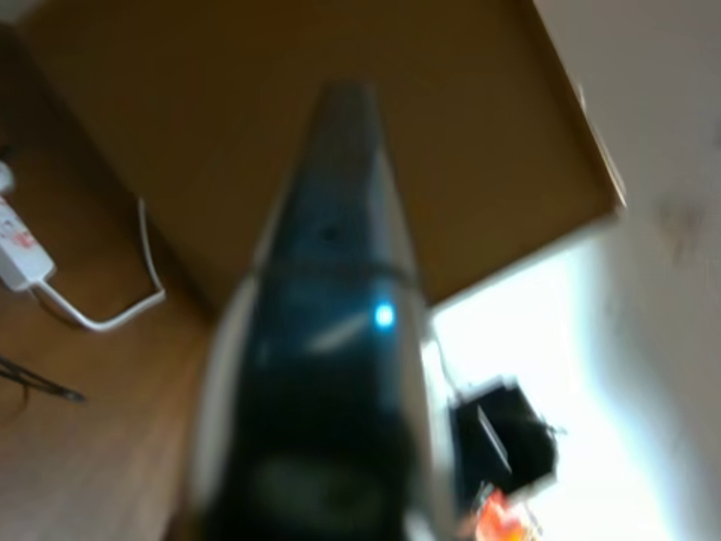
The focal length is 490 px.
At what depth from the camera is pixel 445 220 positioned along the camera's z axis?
0.922 m

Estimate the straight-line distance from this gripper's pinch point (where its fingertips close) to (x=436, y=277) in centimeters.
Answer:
87.3

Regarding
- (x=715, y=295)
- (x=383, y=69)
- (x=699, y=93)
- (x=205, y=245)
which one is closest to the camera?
(x=383, y=69)

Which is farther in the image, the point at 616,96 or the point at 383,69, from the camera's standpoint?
the point at 616,96

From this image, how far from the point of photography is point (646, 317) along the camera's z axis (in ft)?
9.008

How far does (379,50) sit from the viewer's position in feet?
2.770

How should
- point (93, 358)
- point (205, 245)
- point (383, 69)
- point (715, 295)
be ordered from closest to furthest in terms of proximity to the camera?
point (93, 358) → point (383, 69) → point (205, 245) → point (715, 295)

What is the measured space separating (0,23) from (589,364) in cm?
293.6

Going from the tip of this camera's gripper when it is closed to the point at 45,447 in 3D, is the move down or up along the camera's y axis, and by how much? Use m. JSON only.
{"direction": "down", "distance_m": 0.138}

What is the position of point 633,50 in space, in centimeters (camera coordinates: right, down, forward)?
(135.7, -109.6, 243.5)

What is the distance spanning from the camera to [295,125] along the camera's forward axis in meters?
0.876

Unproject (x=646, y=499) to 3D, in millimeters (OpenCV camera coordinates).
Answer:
(1765, 1414, 3011)

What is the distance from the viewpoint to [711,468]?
9.631ft

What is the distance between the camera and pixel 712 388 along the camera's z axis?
280.8 centimetres

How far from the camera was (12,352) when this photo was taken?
0.488m

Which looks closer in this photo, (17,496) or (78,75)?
(17,496)

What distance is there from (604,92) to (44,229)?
2.632m

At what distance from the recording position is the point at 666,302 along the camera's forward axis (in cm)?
272.1

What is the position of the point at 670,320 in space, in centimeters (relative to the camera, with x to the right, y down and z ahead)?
(173.4, 28.2, 274.0)

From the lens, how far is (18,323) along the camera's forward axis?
514 mm

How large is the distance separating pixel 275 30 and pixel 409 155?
316mm

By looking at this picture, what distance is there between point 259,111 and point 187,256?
0.310 metres

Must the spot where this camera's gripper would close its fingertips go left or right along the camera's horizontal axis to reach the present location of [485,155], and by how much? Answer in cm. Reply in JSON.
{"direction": "right", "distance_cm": 23.0}

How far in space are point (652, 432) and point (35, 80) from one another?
3349mm

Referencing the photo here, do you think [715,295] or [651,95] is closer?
[651,95]

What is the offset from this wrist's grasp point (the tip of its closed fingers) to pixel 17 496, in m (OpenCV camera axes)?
(-0.297, 0.164, 0.320)

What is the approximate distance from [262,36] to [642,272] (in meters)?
2.557
